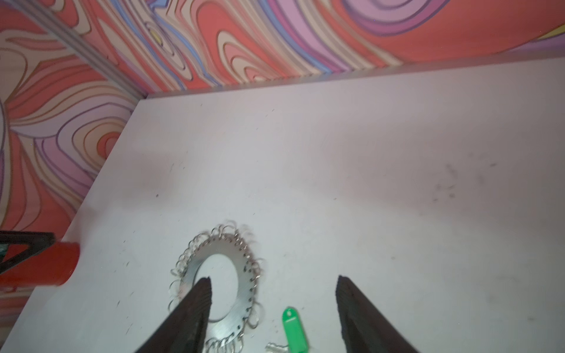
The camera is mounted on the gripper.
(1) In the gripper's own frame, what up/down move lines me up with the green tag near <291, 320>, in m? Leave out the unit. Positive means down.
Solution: +0.175
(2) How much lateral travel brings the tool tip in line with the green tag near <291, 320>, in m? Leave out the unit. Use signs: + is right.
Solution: +0.022
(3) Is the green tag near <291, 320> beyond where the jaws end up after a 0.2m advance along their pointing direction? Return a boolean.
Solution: false
